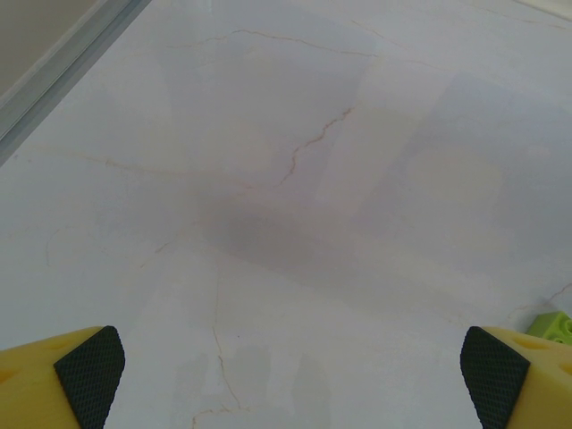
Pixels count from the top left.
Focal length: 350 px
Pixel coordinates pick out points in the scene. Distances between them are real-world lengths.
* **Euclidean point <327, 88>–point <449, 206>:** 14 centimetres.
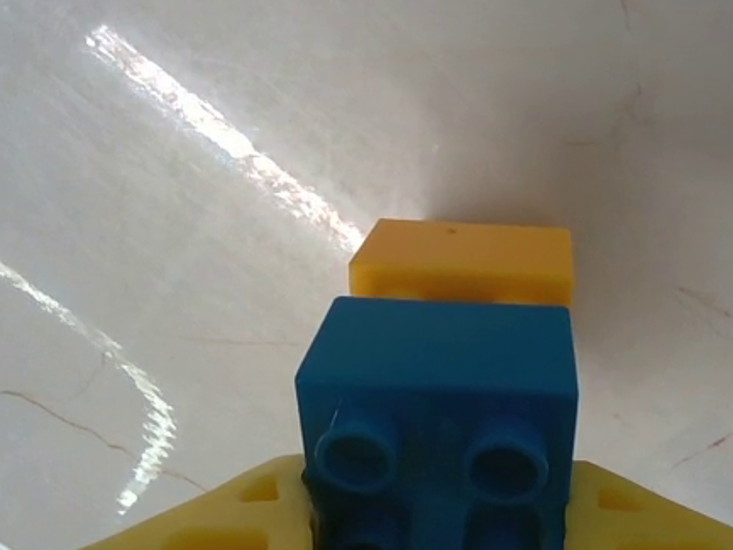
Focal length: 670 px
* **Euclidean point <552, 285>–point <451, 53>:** 6 centimetres.
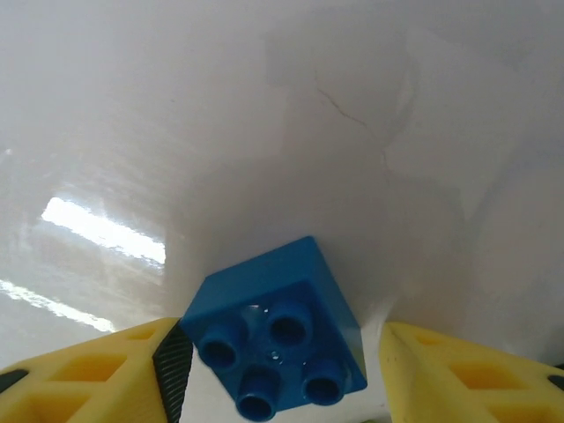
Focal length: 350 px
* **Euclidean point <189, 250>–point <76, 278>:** 4 centimetres.
